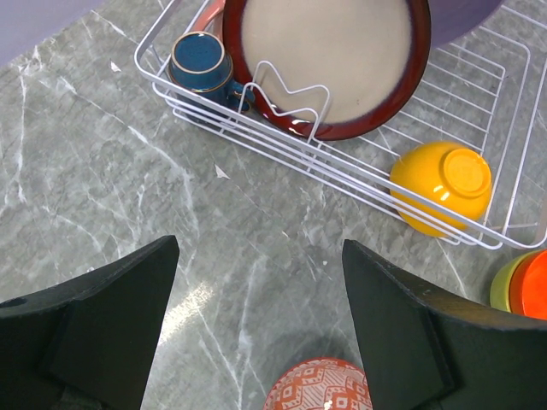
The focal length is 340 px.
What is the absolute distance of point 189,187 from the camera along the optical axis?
1.285 feet

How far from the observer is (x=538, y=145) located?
45.3 centimetres

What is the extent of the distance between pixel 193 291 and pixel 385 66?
30.5 centimetres

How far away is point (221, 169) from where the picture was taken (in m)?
0.401

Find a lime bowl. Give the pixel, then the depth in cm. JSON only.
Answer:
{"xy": [502, 286], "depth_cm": 34.4}

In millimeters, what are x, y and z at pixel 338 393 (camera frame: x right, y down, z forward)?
(59, 167, 297)

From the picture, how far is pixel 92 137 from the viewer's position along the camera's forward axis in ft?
1.300

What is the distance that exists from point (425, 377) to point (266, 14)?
345mm

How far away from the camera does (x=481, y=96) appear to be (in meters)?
0.464

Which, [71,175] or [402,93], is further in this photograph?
[71,175]

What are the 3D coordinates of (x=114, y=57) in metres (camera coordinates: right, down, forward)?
(-0.202, -0.192, 0.426)

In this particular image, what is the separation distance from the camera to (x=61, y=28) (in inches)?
16.92

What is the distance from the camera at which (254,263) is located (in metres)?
0.376

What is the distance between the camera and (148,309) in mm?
117

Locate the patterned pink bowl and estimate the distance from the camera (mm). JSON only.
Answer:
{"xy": [320, 389], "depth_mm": 294}

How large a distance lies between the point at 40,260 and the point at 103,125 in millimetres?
170

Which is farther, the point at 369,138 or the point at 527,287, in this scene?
the point at 369,138

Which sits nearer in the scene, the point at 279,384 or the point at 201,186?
the point at 279,384

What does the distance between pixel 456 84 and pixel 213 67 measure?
1.154 ft
